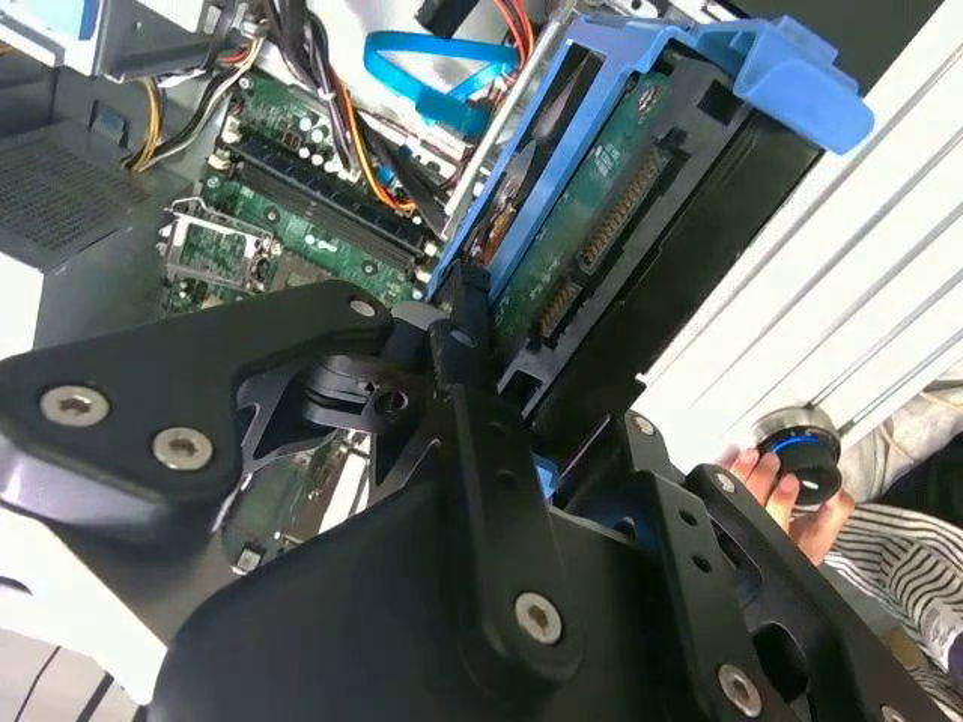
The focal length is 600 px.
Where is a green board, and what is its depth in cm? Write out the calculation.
Position in the image: (583, 202)
Endpoints: (498, 343), (663, 77)
Size in the image = sqrt((663 - 498)^2 + (343 - 77)^2) = 313 px
True size: about 6.3 cm
Distance = focal length * true size / size in the image = 600 * 6.3 / 313 = 12.1 cm
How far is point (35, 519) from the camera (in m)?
0.06
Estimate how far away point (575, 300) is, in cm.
11.8
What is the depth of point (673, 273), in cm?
11.0
